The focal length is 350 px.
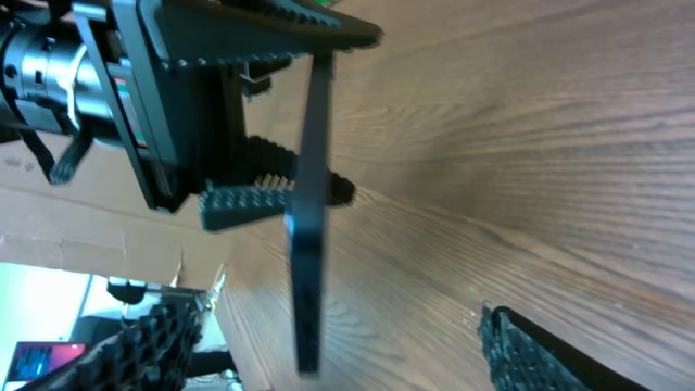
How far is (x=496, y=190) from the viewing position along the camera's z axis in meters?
0.34

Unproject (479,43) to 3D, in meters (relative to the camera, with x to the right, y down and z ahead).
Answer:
(0.156, -0.174, 0.405)

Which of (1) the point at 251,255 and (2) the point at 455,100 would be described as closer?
(2) the point at 455,100

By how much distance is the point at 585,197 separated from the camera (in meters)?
0.27

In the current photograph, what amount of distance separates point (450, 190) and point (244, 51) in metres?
0.30

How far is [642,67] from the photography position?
0.26 metres

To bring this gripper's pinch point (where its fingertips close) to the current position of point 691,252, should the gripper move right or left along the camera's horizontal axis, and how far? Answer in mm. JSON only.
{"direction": "right", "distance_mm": 214}

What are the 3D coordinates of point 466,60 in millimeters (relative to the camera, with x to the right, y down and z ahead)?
(144, -158, 415)

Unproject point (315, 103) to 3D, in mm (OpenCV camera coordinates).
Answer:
(-9, -29, 113)

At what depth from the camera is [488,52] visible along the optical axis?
1.283 ft

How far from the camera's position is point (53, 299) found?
308.2 cm

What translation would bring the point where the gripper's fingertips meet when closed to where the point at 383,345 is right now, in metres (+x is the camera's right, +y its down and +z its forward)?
(0.046, 0.139, 0.308)

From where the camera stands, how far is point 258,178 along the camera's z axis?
201mm

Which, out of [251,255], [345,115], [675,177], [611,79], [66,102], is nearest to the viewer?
[66,102]

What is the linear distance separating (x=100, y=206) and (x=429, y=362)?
0.80 meters

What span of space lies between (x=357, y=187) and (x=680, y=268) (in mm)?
369

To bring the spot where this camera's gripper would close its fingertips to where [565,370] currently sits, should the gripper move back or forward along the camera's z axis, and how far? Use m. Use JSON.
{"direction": "back", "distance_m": 0.032}

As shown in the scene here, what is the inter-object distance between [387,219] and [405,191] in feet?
0.15

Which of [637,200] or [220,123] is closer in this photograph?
[220,123]

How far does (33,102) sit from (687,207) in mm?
370

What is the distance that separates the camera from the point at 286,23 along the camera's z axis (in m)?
0.13

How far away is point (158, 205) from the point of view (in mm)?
179

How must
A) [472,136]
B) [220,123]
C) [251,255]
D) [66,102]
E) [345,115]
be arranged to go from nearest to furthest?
[66,102] < [220,123] < [472,136] < [345,115] < [251,255]

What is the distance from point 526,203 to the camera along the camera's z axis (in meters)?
0.31

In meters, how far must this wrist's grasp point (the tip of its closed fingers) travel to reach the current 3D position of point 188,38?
0.11

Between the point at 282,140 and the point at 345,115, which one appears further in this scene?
the point at 282,140

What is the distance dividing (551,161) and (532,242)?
0.236ft
